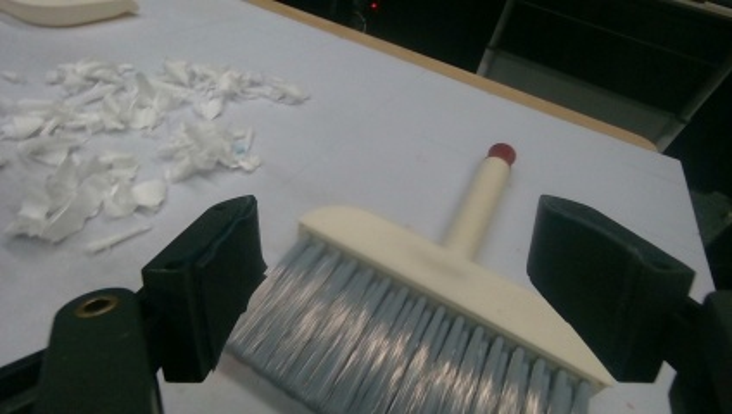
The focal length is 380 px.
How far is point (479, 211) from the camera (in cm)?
25.9
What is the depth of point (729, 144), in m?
1.316
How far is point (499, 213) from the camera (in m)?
0.267
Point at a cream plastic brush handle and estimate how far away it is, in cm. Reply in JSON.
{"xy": [463, 240], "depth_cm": 23.6}
